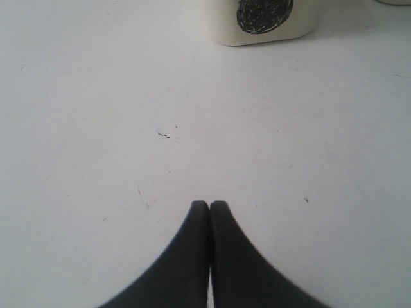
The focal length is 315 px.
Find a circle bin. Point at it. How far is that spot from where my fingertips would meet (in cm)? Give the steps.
Where the fingertips would meet: pixel (208, 223), depth: about 12.0 cm
Circle bin: pixel (260, 19), depth: about 33.5 cm
Ahead = object depth - fingertip depth = 33.5 - 12.0 = 21.5 cm
Right of the fingertips: about 5.7 cm
Down from the fingertips: about -15.8 cm
Distance = sqrt(ahead^2 + right^2 + down^2) = sqrt(21.5^2 + 5.7^2 + (-15.8)^2) = 27.3 cm
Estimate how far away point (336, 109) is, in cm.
32.1
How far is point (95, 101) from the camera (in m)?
0.355
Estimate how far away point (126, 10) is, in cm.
46.2
